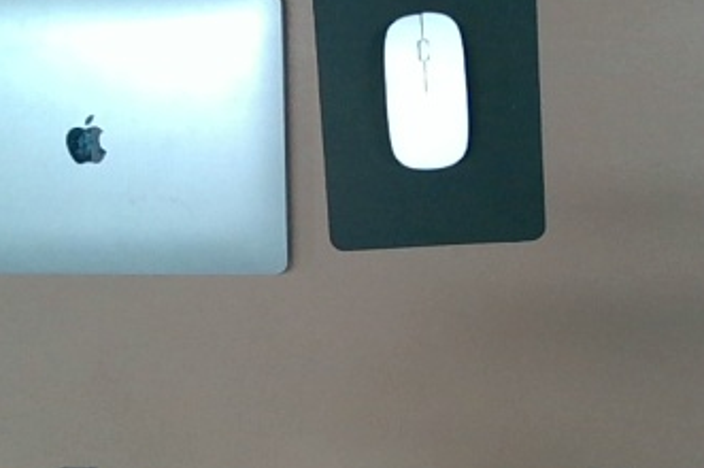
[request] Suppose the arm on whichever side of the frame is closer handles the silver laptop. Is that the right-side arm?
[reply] no
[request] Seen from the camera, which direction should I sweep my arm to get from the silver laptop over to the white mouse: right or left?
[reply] right
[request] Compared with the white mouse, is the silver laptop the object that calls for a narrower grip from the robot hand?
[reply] no
